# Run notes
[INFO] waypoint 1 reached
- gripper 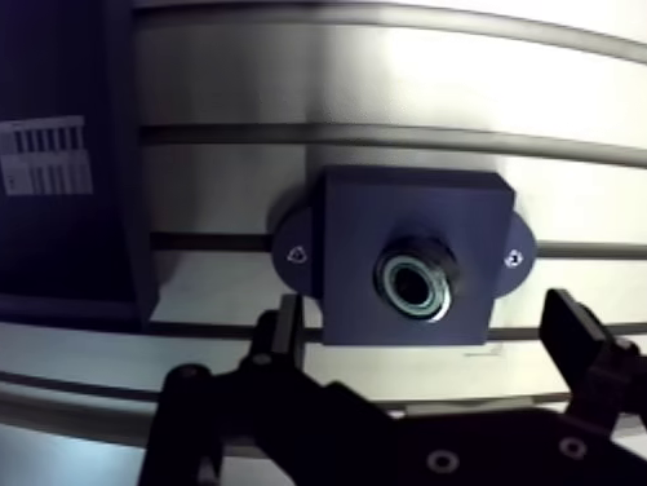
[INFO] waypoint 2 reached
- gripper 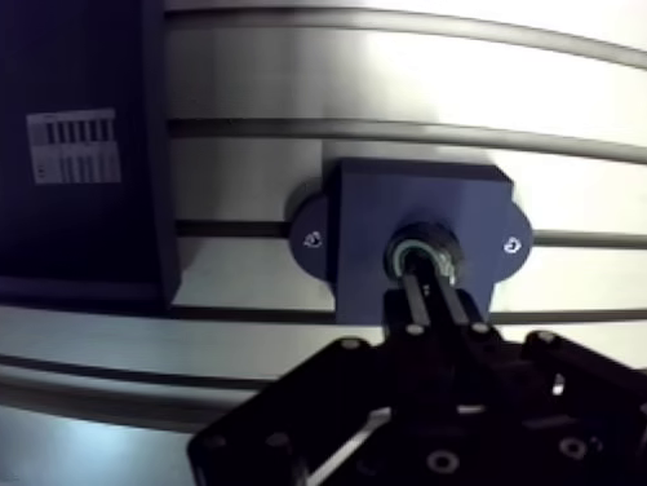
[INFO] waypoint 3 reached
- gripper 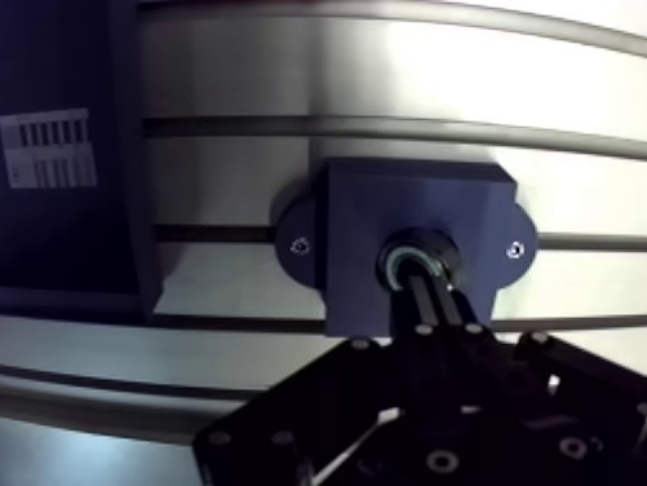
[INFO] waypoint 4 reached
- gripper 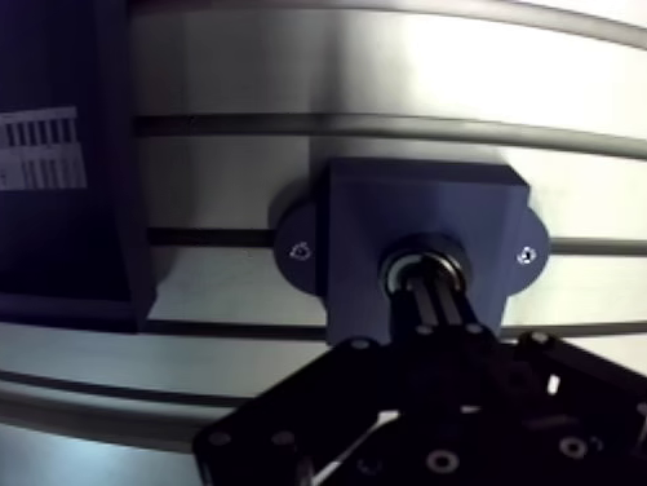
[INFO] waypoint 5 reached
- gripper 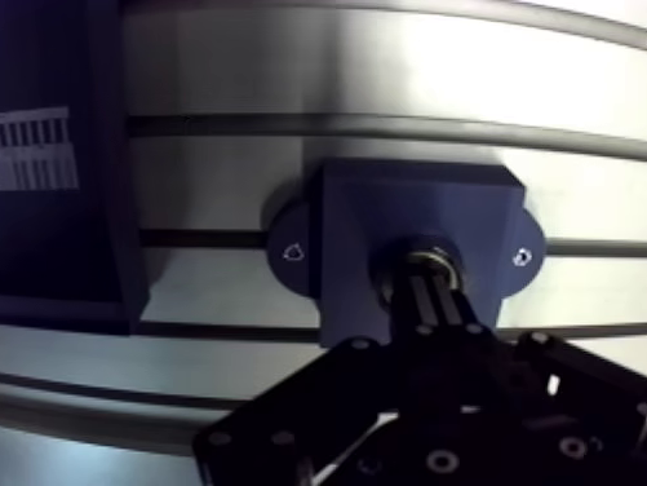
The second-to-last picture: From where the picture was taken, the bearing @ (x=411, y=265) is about 17.7 cm away.
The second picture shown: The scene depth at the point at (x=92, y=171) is 21.7 cm.
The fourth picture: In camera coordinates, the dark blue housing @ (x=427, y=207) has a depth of 17.7 cm.
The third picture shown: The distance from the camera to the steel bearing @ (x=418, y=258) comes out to 18.6 cm.
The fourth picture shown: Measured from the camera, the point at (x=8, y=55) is 16.5 cm away.
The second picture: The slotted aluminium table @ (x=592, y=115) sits 20.9 cm from the camera.
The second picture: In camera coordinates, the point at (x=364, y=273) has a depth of 22.0 cm.
